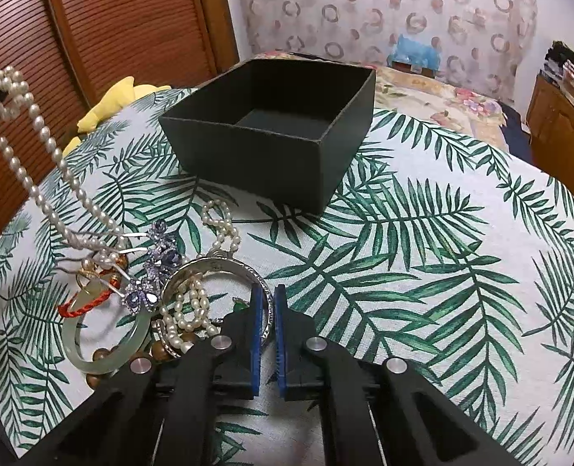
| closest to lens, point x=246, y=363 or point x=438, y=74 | point x=246, y=363 |
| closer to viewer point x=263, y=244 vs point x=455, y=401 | point x=455, y=401 |
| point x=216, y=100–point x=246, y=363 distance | 21.1 cm |
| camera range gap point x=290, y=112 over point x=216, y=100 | 3.7 cm |
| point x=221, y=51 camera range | 112.5 cm |
